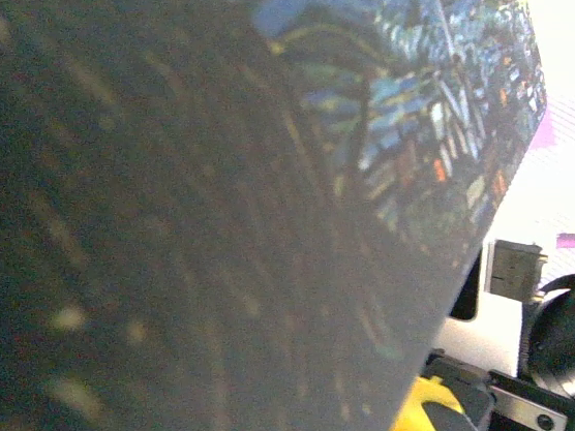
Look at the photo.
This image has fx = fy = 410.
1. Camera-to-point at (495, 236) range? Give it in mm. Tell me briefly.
Somewhere near 167mm.
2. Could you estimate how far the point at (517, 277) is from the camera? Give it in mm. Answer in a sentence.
It's about 166mm away.
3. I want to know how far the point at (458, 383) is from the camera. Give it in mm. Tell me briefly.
Estimated at 161mm.
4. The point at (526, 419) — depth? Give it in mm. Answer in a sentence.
I'd say 166mm.
